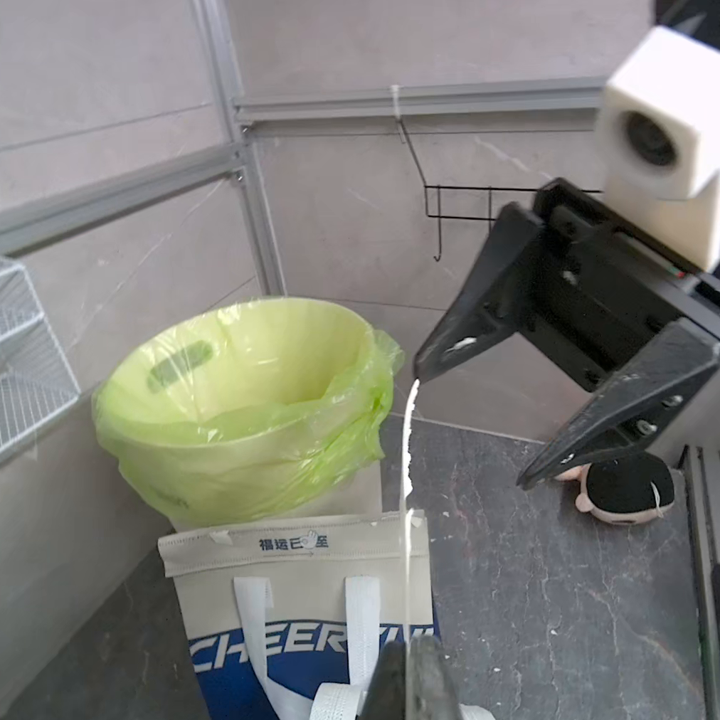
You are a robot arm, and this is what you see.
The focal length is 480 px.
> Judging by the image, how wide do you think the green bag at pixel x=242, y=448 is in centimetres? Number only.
28.2
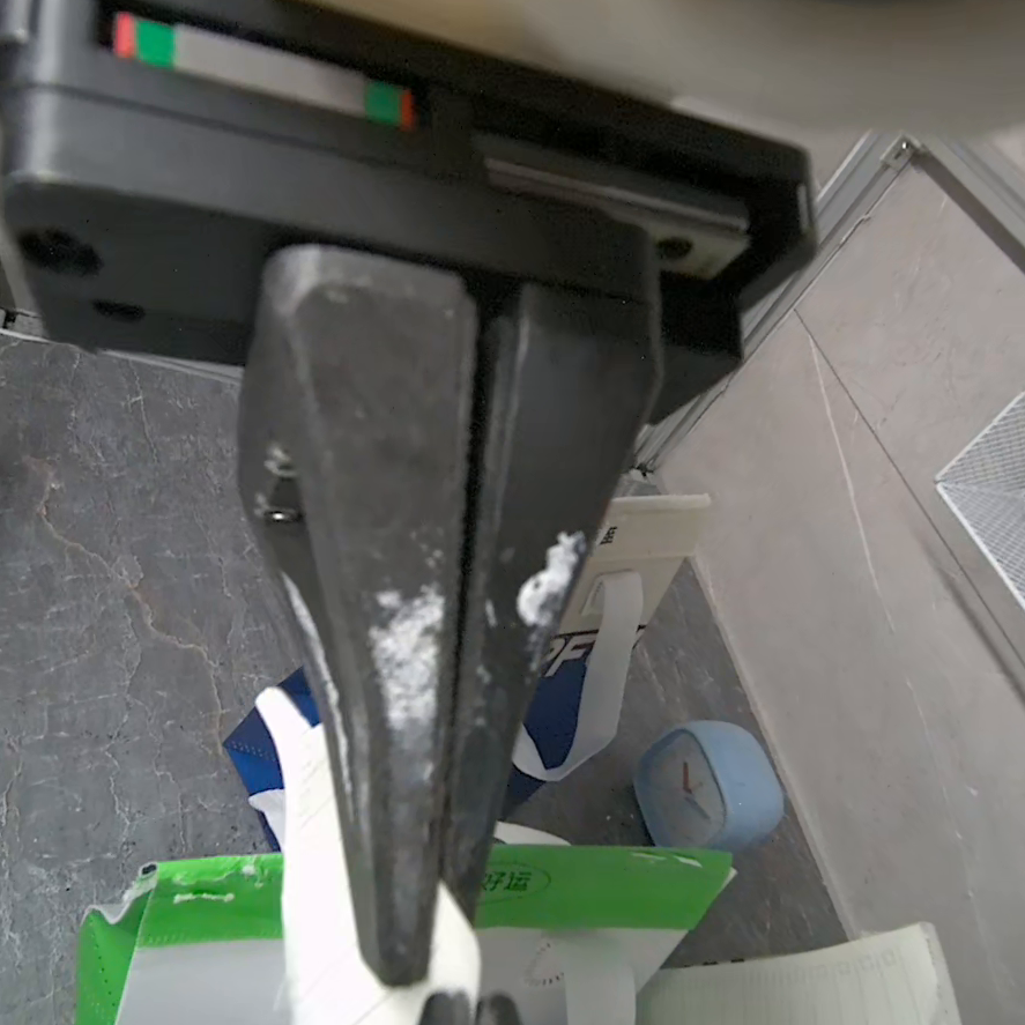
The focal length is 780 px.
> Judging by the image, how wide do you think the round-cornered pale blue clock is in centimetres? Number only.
10.6
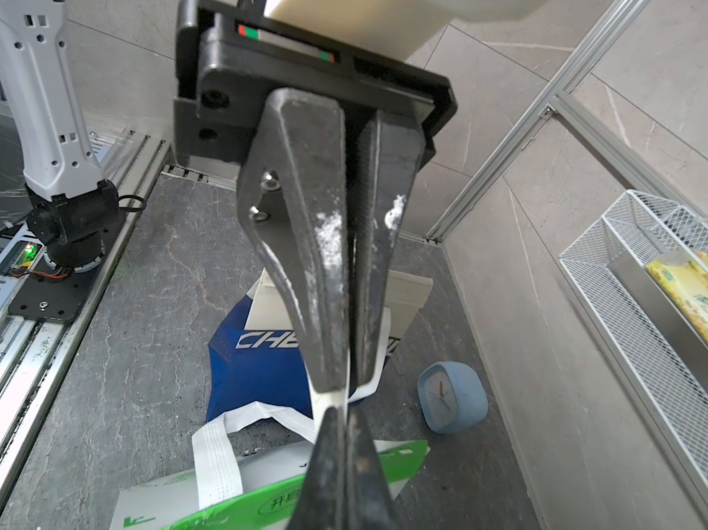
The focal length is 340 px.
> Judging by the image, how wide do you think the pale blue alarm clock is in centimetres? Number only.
10.6
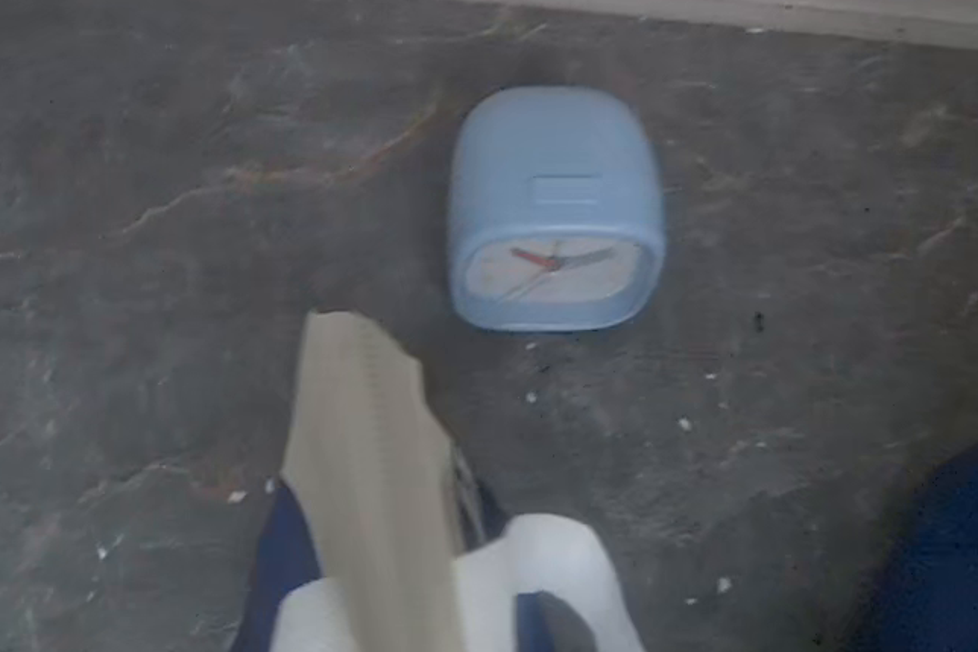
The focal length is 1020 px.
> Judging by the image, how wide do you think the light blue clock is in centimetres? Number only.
8.8
